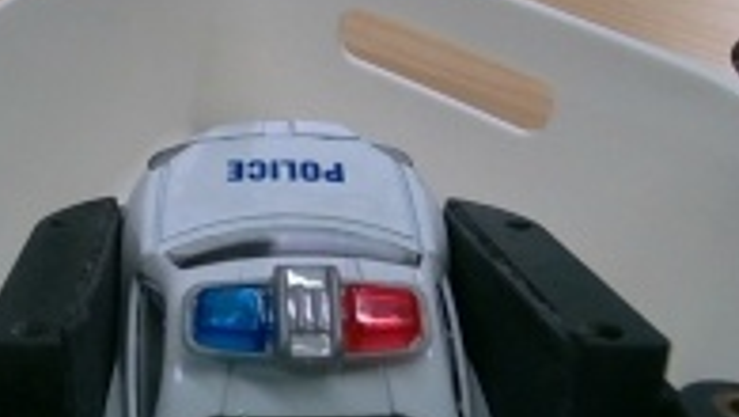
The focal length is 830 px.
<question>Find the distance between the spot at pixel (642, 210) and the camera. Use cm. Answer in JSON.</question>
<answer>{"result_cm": 24.9}</answer>
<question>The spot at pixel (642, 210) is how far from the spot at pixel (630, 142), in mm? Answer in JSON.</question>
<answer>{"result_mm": 21}</answer>
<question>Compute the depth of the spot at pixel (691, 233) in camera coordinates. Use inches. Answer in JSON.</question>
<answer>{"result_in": 9.4}</answer>
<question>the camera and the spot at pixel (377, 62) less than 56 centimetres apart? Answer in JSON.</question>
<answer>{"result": true}</answer>
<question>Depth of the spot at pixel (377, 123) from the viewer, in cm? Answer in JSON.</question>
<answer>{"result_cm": 28.1}</answer>
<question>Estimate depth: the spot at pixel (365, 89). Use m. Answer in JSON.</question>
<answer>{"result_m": 0.276}</answer>
